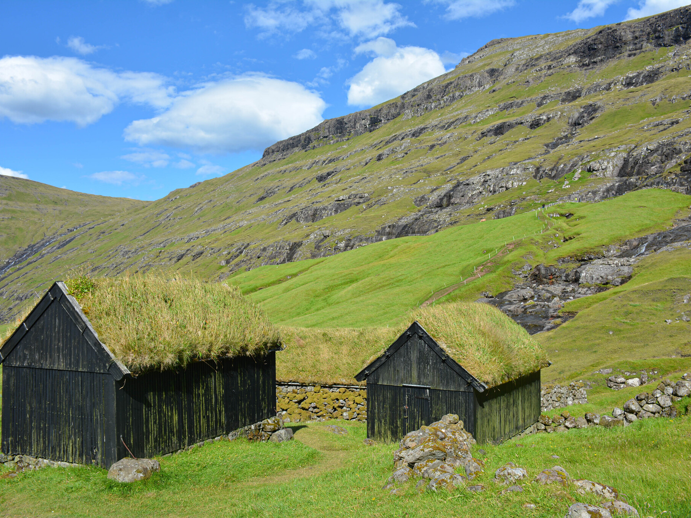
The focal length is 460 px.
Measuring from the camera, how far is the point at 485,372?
77.6 feet

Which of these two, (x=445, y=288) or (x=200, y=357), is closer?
(x=200, y=357)

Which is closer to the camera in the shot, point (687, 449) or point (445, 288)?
point (687, 449)

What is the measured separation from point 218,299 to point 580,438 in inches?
744

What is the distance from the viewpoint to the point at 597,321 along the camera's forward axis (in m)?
47.2

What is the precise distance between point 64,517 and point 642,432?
21.3 meters

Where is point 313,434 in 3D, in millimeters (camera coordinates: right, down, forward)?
(-1945, 10676, 27972)

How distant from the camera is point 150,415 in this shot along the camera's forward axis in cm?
1918

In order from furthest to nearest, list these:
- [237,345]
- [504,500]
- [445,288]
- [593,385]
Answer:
[445,288], [593,385], [237,345], [504,500]

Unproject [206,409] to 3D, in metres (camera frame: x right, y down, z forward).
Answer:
(-6.53, 7.05, 21.70)

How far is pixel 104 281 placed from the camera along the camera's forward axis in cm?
2170

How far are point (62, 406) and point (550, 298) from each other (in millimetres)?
58104

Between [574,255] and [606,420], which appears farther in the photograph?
[574,255]

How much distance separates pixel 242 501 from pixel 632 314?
148ft

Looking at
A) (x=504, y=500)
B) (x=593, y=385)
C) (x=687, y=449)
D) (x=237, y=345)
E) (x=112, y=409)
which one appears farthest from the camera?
(x=593, y=385)

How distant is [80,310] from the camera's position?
19.0m

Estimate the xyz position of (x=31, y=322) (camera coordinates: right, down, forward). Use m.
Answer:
(-13.56, 2.76, 20.24)

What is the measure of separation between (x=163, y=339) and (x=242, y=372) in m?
5.42

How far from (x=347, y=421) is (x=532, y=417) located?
12691 mm

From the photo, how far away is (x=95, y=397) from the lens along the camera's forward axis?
1858 centimetres

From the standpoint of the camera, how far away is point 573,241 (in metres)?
76.7

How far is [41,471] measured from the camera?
1884cm

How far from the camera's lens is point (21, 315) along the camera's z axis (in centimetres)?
2104
